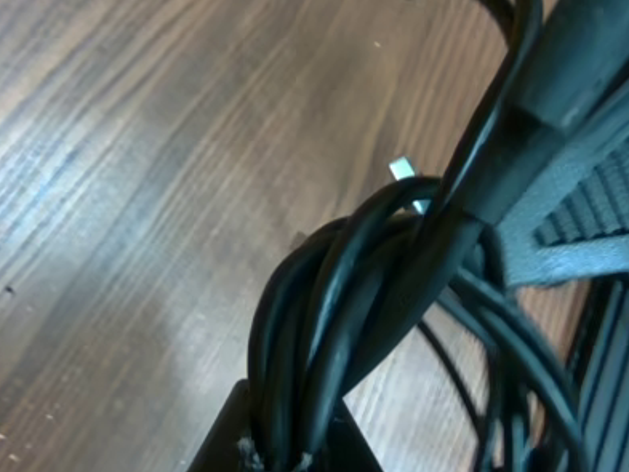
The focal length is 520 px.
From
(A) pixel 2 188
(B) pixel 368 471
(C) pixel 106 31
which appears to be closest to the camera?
(B) pixel 368 471

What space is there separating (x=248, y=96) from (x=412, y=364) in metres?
0.179

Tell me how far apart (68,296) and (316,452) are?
0.627 feet

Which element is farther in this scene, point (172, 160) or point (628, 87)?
point (172, 160)

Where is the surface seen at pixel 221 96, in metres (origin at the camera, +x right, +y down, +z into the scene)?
(-0.050, -0.074, 0.275)

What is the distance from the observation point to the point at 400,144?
0.322 meters

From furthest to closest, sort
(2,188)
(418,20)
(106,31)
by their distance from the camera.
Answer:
(418,20)
(106,31)
(2,188)

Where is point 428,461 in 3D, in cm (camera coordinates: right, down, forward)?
(6.6, 13.1, 30.7)

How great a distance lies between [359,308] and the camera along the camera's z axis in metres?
0.085

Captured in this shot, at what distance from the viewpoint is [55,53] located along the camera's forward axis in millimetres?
241

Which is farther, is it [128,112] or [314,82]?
[314,82]

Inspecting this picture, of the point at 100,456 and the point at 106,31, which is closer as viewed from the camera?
the point at 100,456

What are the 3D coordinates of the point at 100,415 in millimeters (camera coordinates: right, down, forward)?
(-98, 81, 234)

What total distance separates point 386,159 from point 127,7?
6.53 inches

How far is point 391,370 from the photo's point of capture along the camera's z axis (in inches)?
11.91

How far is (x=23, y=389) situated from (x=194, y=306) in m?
0.082

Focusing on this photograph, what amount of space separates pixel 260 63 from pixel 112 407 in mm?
192

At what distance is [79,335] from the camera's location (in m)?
0.233

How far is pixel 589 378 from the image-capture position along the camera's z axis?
1.130ft

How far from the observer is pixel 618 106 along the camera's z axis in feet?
0.381

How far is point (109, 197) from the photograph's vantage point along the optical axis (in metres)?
0.245

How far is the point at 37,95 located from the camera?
0.774 ft

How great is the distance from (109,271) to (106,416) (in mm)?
66
